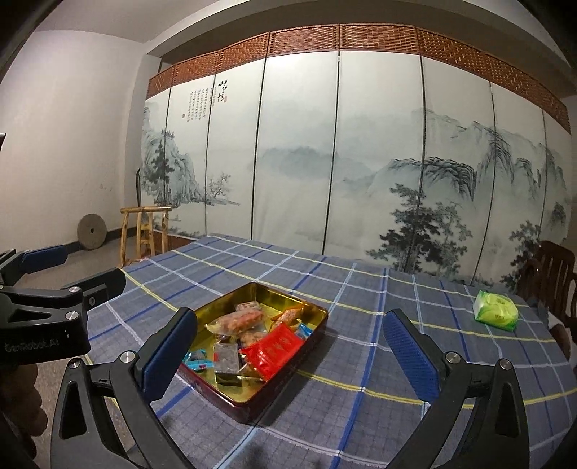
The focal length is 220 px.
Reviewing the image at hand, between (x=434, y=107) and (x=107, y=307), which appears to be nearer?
(x=107, y=307)

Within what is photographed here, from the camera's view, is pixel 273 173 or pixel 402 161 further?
pixel 273 173

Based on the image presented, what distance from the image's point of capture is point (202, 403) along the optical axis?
0.21 metres

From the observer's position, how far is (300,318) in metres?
0.41

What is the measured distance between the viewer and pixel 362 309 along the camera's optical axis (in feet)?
1.51

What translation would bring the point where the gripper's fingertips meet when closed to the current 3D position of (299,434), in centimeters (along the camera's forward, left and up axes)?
(5.9, -1.0, -18.4)

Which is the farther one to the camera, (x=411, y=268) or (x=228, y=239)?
(x=411, y=268)

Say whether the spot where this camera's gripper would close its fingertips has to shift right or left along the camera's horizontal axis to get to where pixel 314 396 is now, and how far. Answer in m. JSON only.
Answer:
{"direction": "right", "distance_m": 0.032}

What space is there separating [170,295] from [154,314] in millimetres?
76

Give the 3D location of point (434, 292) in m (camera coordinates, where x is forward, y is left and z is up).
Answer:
(0.540, -0.424, -0.138)

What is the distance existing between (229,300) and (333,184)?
97.1cm

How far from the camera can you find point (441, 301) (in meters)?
0.49

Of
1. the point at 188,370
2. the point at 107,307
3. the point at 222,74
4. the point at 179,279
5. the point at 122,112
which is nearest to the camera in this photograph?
the point at 188,370

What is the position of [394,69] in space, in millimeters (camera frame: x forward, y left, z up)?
(841, -585, 977)

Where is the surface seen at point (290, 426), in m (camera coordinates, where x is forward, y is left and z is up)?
(0.198, -0.002, -0.216)

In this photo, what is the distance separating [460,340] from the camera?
12.99 inches

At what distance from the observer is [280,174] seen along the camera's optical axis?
129.2 centimetres

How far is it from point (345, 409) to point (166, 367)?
0.26m

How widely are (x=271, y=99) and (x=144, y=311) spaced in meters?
1.34

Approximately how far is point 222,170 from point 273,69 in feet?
2.64

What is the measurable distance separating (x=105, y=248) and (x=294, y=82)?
2927 millimetres

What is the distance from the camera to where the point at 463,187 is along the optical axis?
0.89 metres

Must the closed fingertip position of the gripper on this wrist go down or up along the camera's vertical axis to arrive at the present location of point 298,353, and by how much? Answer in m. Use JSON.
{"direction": "down", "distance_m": 0.110}

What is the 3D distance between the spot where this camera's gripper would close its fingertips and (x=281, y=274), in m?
0.48

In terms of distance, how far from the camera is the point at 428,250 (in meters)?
1.05

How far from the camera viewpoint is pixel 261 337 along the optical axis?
1.027 ft

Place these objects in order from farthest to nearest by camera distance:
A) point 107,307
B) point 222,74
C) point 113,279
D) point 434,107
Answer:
point 222,74
point 434,107
point 107,307
point 113,279
